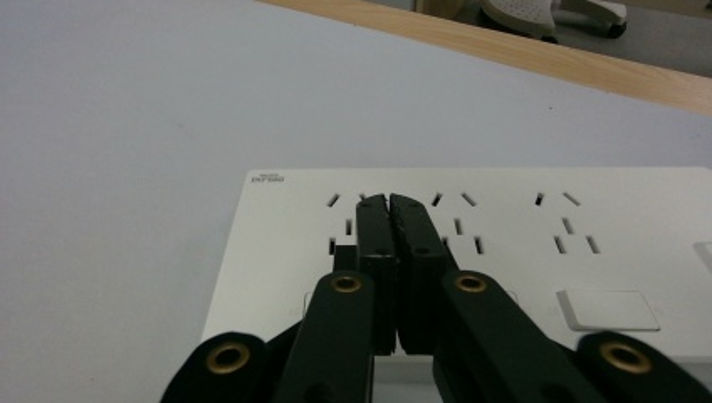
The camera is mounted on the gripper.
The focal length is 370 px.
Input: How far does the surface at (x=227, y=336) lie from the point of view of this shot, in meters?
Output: Approx. 0.062 m.
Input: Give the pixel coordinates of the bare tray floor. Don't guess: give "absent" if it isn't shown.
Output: absent
